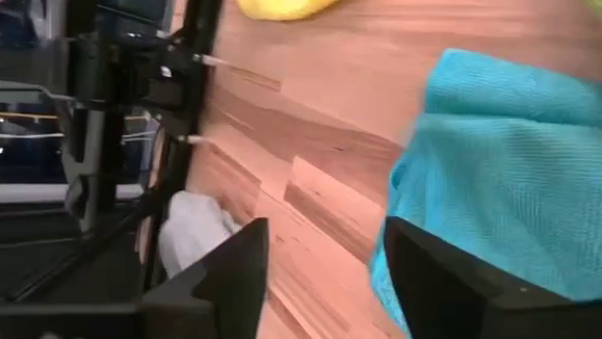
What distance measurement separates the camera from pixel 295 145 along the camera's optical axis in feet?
1.00

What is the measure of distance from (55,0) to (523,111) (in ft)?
2.82

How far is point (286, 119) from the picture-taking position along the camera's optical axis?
316 millimetres

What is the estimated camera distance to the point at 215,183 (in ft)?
1.38

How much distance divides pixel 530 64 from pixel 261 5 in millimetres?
236

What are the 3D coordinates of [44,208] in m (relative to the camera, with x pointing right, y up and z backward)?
(-2.035, -0.310, -2.631)

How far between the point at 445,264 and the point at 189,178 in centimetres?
45.3

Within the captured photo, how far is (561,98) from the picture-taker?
0.468ft

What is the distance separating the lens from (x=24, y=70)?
356 mm

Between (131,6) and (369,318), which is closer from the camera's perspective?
(369,318)

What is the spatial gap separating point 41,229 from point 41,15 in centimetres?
217.5

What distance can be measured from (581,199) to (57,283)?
548 millimetres

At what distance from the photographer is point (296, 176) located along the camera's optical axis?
0.990 ft

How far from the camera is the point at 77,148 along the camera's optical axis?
81.5 centimetres

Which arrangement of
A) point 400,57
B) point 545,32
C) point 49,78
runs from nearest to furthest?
point 545,32 → point 400,57 → point 49,78

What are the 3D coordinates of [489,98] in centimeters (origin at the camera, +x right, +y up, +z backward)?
(9.0, 3.4, -16.1)

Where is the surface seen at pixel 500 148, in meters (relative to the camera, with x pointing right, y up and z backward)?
(0.092, 0.010, -0.155)

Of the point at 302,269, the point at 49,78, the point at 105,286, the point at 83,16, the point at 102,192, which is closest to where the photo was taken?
the point at 302,269

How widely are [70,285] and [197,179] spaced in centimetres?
28.0

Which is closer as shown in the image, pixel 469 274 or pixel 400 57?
pixel 469 274

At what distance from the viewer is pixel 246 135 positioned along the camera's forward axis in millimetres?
369

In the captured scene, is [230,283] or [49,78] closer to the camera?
[230,283]

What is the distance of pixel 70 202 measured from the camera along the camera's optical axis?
0.77 meters
